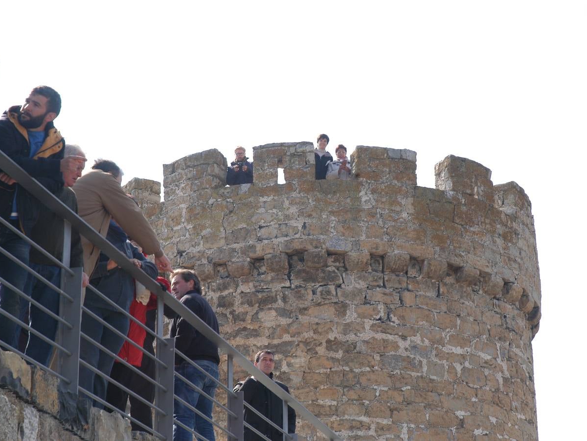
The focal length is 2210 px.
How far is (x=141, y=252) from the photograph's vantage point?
12878 millimetres

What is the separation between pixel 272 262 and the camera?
20.0m

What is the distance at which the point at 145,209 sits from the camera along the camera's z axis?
21786 mm

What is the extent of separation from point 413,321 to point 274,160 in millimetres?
2184

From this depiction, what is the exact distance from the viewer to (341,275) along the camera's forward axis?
65.2ft

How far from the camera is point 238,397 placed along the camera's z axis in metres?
12.3

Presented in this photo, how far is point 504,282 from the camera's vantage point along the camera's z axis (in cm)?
2140

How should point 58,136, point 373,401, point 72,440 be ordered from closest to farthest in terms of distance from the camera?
point 72,440, point 58,136, point 373,401

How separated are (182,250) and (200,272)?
50cm

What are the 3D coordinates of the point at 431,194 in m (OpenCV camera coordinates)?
(1.30, -0.25, 20.78)

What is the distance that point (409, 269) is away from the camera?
20.2m

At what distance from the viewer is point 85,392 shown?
8.83 metres

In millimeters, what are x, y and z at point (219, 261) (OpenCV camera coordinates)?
(-683, 381, 20346)

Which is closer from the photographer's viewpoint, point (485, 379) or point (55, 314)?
point (55, 314)

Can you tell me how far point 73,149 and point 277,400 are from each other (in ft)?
13.9

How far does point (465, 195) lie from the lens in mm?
21214

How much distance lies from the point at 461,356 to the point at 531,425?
2014mm

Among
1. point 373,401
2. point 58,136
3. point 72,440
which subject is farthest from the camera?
point 373,401

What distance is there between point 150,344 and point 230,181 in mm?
8534

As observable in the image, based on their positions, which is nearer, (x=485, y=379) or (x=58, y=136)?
(x=58, y=136)

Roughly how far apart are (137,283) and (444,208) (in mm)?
9491

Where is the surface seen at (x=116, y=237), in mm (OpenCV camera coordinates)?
(-958, 91, 11972)
